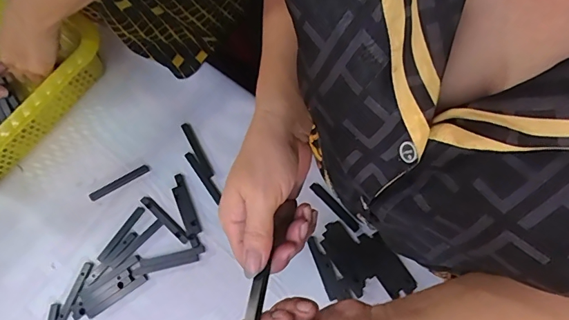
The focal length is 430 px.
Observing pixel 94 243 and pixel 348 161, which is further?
pixel 94 243

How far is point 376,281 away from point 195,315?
211 millimetres

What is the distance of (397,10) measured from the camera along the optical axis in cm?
22.8

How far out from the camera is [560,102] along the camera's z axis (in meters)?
0.182

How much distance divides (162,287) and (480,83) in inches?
16.00

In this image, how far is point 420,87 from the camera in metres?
0.227

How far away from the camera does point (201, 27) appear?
1.648 feet

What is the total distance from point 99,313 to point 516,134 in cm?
47.3

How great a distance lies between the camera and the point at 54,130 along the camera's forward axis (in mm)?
542

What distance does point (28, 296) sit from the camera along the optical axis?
50.4 centimetres

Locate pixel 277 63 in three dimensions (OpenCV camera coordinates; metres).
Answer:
(-0.006, -0.077, 0.343)

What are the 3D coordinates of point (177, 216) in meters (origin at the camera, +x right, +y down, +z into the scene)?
(-0.127, 0.067, 0.513)

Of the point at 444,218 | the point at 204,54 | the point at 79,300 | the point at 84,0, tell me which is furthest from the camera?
the point at 204,54

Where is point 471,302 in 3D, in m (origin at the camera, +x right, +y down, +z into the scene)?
(0.124, 0.095, 0.285)

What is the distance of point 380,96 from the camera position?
0.820ft

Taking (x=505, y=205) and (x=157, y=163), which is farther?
(x=157, y=163)

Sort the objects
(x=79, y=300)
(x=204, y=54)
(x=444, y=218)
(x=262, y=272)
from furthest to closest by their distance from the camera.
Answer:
(x=204, y=54) → (x=79, y=300) → (x=262, y=272) → (x=444, y=218)

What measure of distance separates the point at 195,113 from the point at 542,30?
0.415 meters

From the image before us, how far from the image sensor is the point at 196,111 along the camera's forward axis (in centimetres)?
54.4

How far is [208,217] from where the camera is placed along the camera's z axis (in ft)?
1.682

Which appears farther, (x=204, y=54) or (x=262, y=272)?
(x=204, y=54)

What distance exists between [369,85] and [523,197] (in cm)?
10.2

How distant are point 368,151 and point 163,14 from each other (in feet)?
1.021
